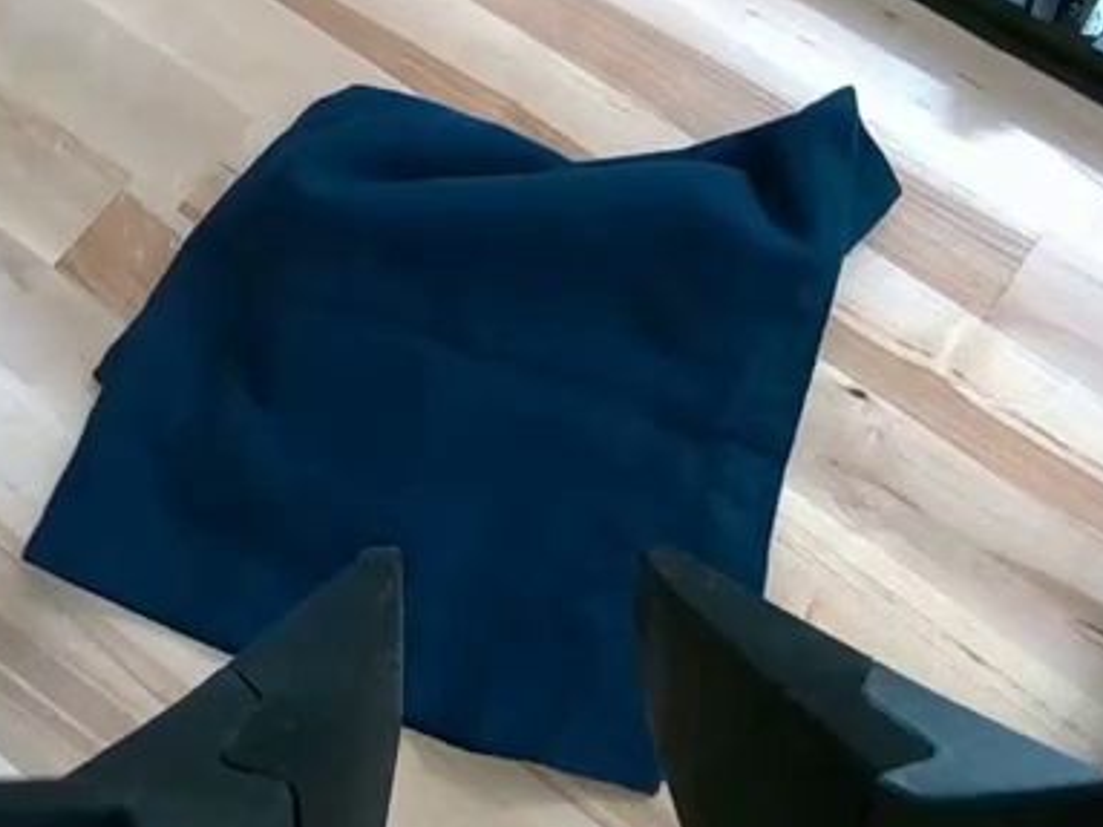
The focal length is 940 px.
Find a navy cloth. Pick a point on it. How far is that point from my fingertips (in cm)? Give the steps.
Where the fingertips would meet: pixel (534, 586), depth ≈ 10.9 cm
Navy cloth: pixel (482, 425), depth ≈ 30.6 cm
Forward = object depth − fingertip depth = 30.6 − 10.9 = 19.7 cm
Right of the fingertips ≈ 0.2 cm
Down from the fingertips ≈ -1.9 cm
Total distance = √(forward² + right² + down²) = √(19.7² + 0.2² + (-1.9)²) = 19.8 cm
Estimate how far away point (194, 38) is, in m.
0.361
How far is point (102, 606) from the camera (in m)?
0.308
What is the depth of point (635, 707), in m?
0.283
